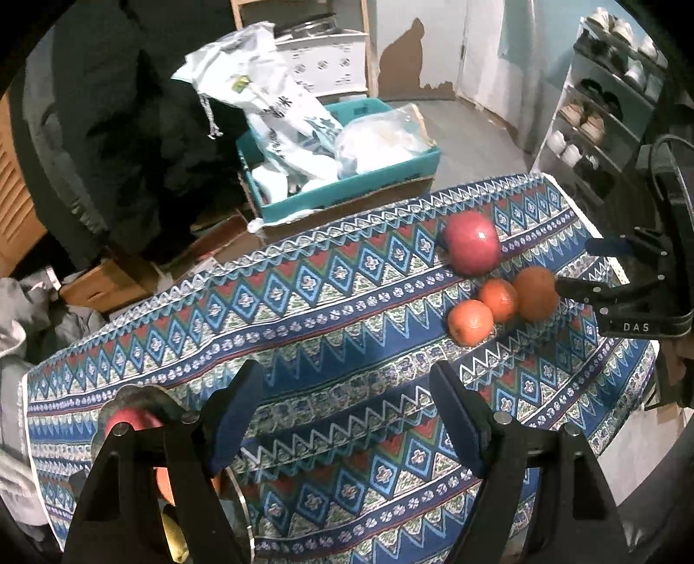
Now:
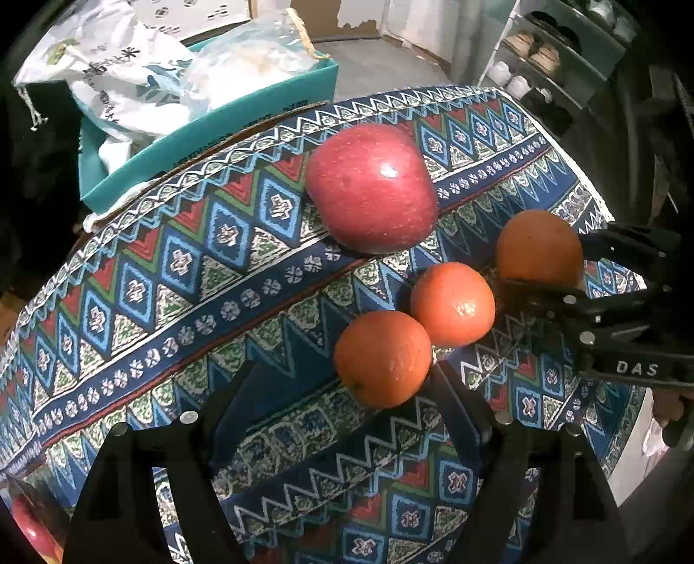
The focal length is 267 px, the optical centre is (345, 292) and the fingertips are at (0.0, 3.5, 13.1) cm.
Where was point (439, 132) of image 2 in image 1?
[505, 210]
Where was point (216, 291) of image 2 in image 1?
[364, 291]
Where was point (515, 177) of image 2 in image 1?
[549, 240]
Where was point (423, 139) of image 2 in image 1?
[496, 215]
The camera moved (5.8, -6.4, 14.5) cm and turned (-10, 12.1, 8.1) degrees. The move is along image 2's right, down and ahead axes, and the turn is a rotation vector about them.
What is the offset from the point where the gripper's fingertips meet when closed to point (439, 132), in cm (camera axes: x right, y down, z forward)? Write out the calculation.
In image 1: (505, 210)
Lens distortion: too large to triangulate
Estimated depth ≈ 19.5 cm
Right of the camera ≈ 8.4 cm
Down from the camera ≈ -14.2 cm
From the fingertips = (right, down, depth) - fingertips = (8.4, -14.2, 19.5) - (0.0, 3.5, 13.1) = (8.4, -17.7, 6.4) cm
Between the fingers? no
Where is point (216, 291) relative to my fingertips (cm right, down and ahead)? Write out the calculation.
In image 1: (364, 291)
Lens distortion: too large to triangulate
Estimated depth ≈ 14.0 cm
Right of the camera ≈ -7.4 cm
Down from the camera ≈ 0.0 cm
From the fingertips = (right, down, depth) - fingertips = (-7.4, 0.0, 14.0) - (0.0, 3.5, 13.1) = (-7.4, -3.5, 0.9) cm
Between the fingers? no
